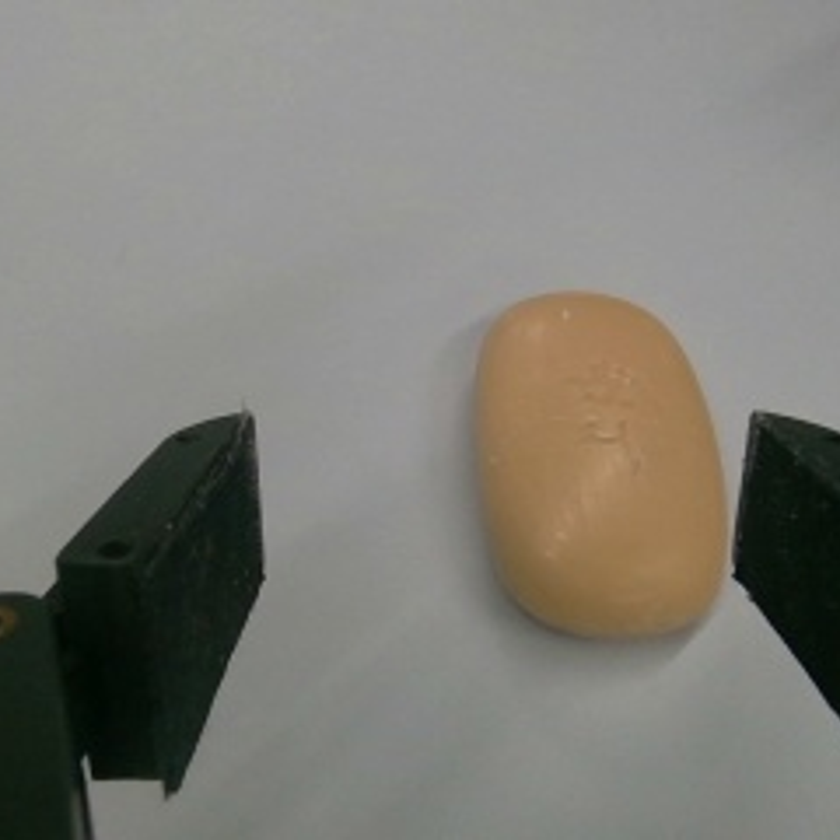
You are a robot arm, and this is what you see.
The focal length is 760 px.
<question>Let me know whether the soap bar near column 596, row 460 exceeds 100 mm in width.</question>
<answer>No.</answer>
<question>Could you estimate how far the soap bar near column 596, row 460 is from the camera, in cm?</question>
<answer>16.8 cm, roughly.</answer>
